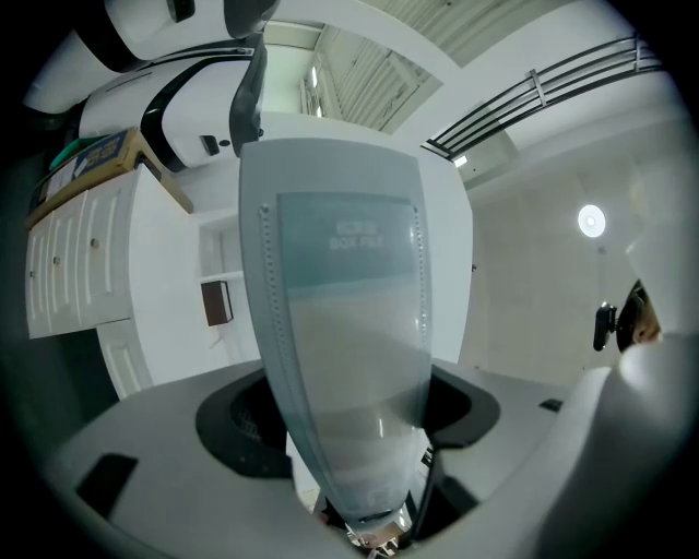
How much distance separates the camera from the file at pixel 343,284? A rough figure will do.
3 inches
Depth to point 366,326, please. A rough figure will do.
3 inches
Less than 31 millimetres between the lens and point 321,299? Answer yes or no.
No
